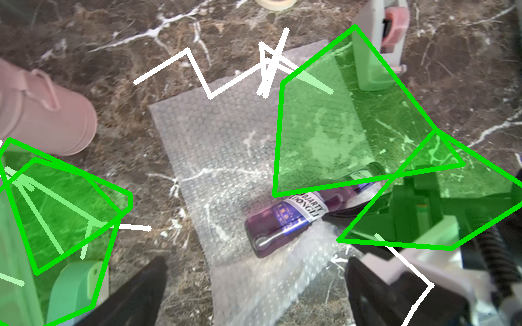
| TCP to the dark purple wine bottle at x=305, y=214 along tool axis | 12.0 centimeters |
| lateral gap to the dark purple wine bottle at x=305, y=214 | Right by 6.5 centimeters |
